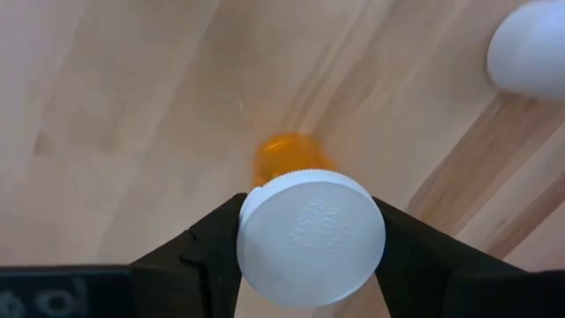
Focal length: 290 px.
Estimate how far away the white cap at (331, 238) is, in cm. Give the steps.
Actual size ≈ 4.4 cm
Edge pixels: (237, 238), (384, 238)
Size in pixels = 384 - 237 = 147 px
Distance = focal length × actual size / size in pixels = 290 × 4.4 / 147 = 8.7 cm
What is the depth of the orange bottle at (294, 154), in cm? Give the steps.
Actual size ≈ 3.5 cm
Edge pixels: (253, 163), (322, 149)
Size in pixels = √((322 - 253)² + (163 - 149)²) = 70 px
Distance = focal length × actual size / size in pixels = 290 × 3.5 / 70 = 14.5 cm
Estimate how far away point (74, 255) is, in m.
0.15
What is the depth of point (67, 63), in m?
0.12
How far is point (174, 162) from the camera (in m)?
0.14
